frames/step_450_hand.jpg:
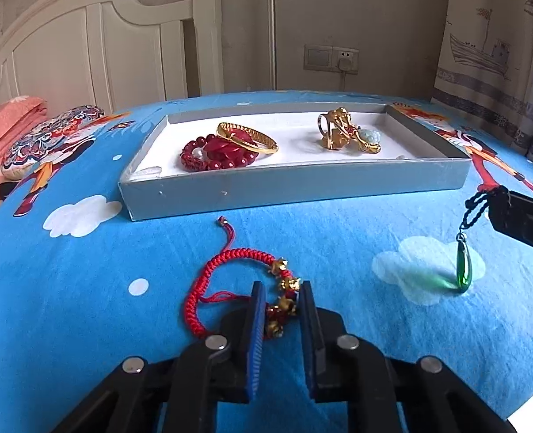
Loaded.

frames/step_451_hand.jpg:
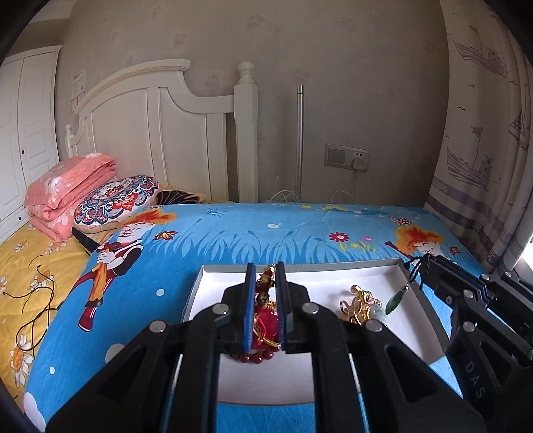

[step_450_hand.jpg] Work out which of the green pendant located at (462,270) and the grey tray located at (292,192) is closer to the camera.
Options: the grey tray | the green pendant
the green pendant
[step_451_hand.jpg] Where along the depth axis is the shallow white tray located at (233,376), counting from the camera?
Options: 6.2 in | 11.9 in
6.2 in
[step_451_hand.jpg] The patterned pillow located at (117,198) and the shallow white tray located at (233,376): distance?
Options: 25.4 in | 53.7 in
25.4 in
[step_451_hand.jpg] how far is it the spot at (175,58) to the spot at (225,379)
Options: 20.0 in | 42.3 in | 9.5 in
42.3 in
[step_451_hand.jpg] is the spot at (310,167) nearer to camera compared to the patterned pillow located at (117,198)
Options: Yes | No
No
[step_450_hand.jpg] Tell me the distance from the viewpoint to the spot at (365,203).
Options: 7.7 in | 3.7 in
7.7 in
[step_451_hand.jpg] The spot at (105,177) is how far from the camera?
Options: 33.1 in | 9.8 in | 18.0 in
33.1 in
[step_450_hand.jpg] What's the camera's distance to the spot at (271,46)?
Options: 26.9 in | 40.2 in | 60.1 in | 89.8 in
26.9 in
